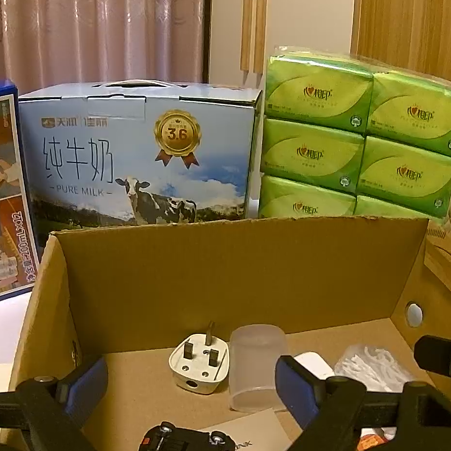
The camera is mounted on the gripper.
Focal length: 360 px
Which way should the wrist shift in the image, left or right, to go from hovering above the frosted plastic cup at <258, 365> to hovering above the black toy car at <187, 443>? Left.
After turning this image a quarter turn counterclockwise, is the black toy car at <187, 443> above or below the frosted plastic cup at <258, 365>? Below.
